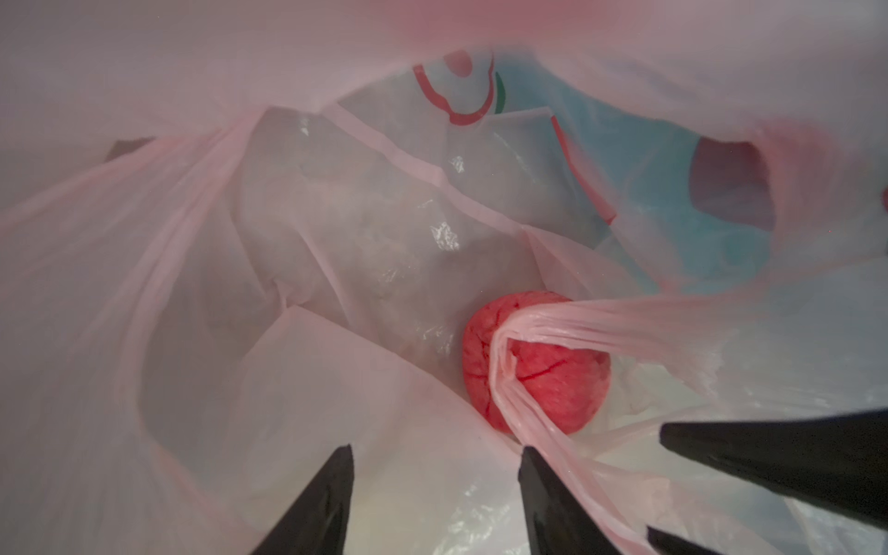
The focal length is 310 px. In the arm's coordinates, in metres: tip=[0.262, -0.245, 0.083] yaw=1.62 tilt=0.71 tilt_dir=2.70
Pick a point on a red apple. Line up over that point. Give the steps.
Red apple: pixel (553, 384)
Going straight down, the gripper lands at: (387, 406)
Offset right in the picture ≈ 0.059 m
Offset up in the picture ≈ 0.015 m
Picture right, in the arm's axes = (cos(yaw), sin(yaw)) = (cos(1.62), sin(1.62)) = (-0.049, 0.999)
Picture up, in the arm's axes = (-sin(yaw), cos(yaw)) = (-0.999, -0.049)
Move = offset right · picture right + offset up · picture up = 0.059 · (-0.049, 0.999) + 0.015 · (-0.999, -0.049) = (-0.018, 0.058) m
Target = tip + move = (0.262, -0.245) + (-0.018, 0.058) = (0.244, -0.187) m
Length of the move = √((-0.018)² + 0.058²) = 0.061 m
Lined up before moving (within 0.02 m)? 0.061 ≥ 0.02, so no
